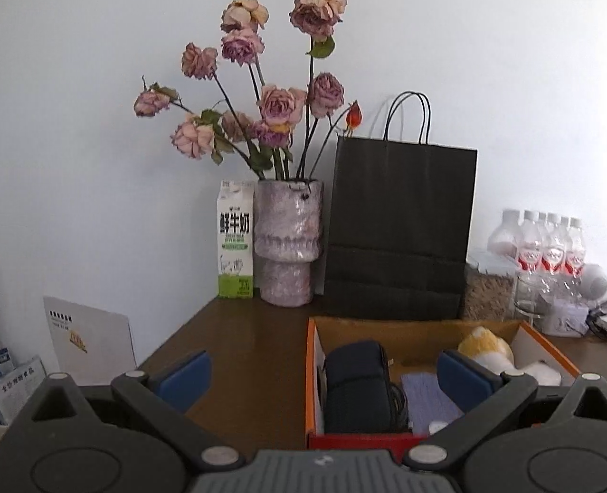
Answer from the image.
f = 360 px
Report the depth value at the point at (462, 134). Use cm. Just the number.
64.6
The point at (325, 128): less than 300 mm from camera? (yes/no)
No.
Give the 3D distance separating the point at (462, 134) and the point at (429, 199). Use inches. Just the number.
7.4
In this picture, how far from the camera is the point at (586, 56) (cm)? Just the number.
52.7
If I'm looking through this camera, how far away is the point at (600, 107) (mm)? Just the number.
548
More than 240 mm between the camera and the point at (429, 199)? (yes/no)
Yes.
